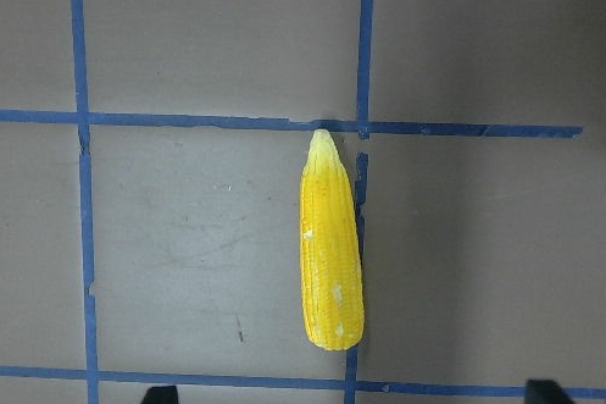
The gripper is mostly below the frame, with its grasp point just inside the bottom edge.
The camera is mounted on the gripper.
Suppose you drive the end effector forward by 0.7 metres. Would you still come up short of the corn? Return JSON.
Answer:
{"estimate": false}
